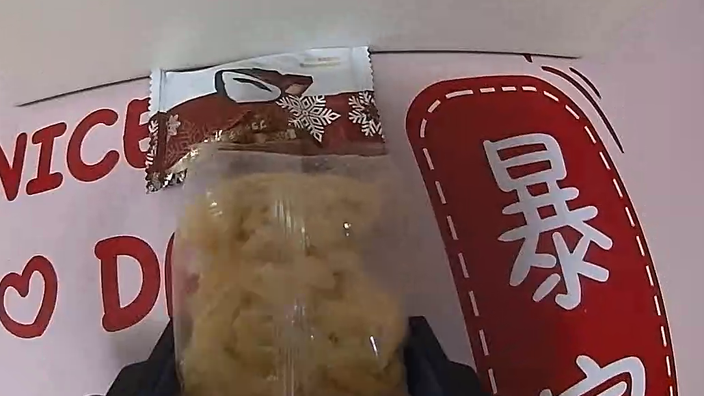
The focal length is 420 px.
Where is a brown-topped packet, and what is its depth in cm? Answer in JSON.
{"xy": [312, 101], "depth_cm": 13.8}
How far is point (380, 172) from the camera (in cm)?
12.4
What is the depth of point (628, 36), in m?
0.172
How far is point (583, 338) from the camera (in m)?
0.120
